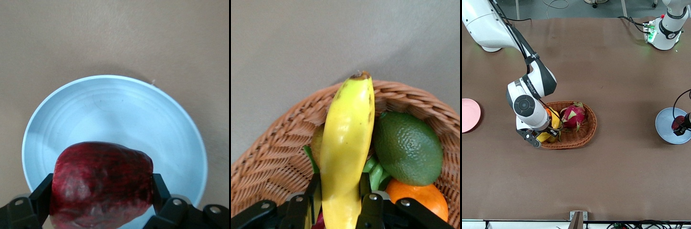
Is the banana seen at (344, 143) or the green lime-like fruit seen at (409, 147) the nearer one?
banana
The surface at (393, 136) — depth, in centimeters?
17.2
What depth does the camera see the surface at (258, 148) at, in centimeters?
19.4
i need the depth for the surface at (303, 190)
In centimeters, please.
25.4
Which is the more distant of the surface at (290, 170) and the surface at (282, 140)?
surface at (290, 170)
